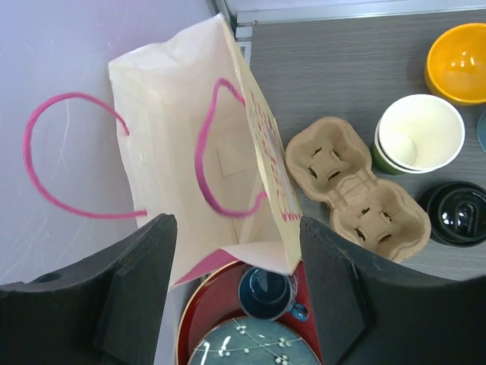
Query: does the brown cardboard cup carrier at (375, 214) fall within 6 inches of gripper tips
Yes or no?
Result: No
